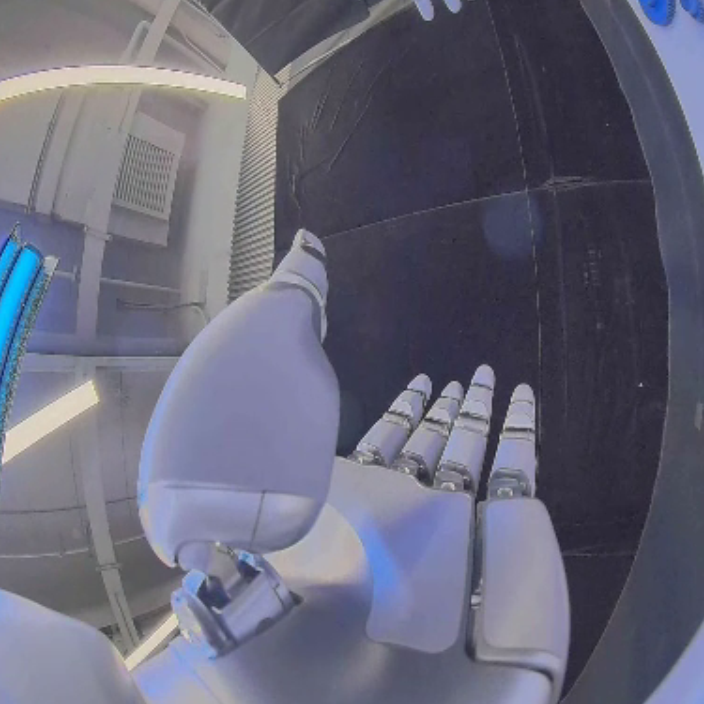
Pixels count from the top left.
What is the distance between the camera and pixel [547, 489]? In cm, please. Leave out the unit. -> 50.7
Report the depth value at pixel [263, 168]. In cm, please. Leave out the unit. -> 124.4
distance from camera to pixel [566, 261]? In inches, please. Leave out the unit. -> 18.9
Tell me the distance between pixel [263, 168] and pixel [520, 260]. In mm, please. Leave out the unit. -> 1336
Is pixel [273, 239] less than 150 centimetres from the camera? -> Yes.
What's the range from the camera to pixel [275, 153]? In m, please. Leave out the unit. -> 1.176
